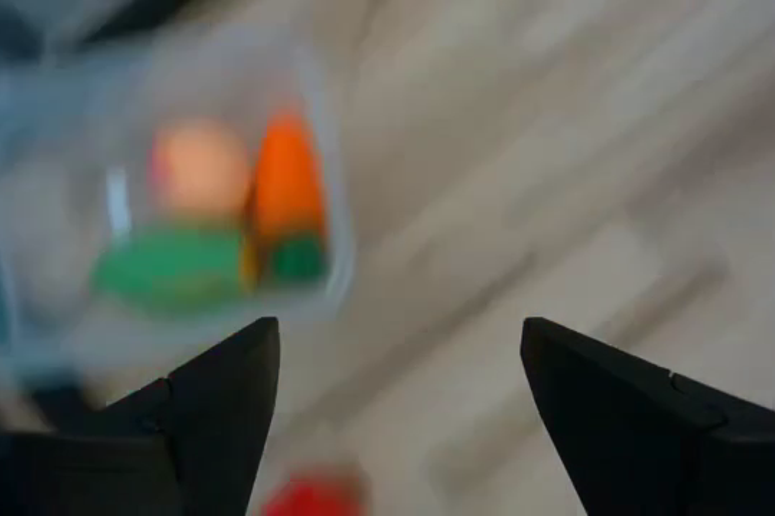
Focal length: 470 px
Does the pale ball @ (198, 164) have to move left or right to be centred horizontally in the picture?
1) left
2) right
2
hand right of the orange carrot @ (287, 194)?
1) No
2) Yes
2
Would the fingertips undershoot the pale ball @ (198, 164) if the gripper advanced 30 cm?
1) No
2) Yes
1
